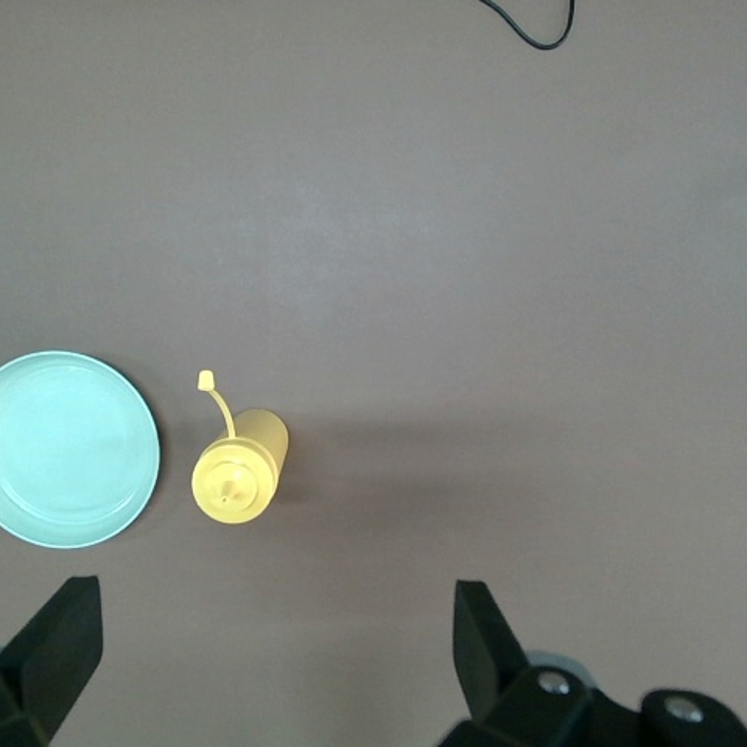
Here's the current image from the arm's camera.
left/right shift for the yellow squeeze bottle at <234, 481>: Left 50 mm
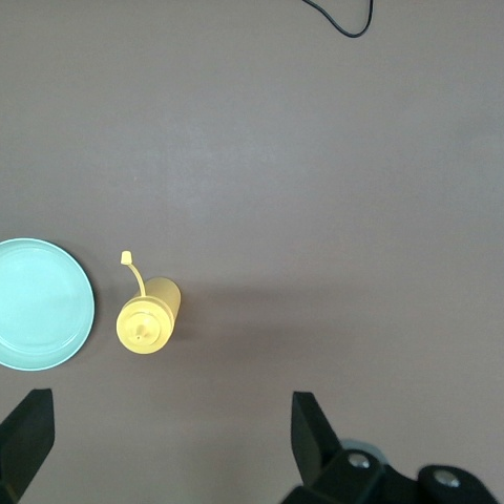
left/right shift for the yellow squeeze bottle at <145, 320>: Left 49 mm
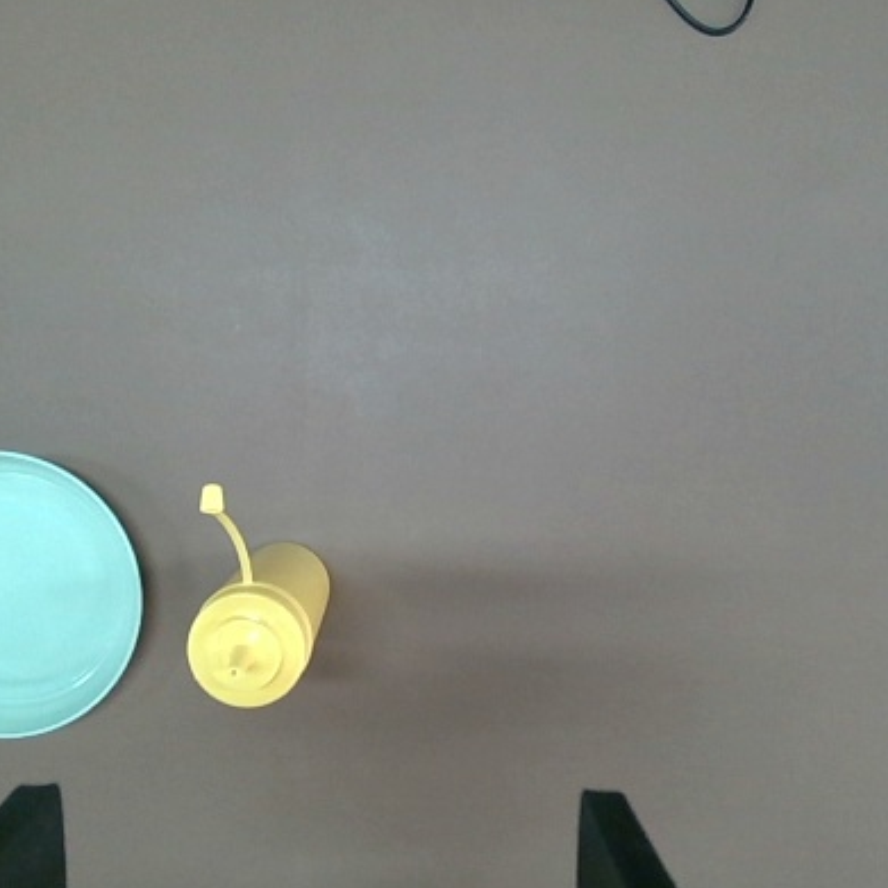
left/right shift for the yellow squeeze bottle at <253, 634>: Left 53 mm
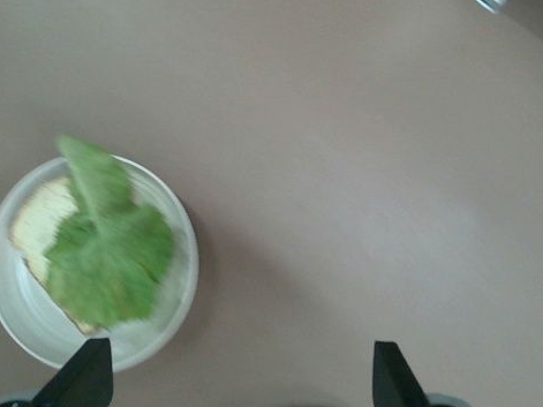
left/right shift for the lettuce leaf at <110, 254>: Left 133 mm
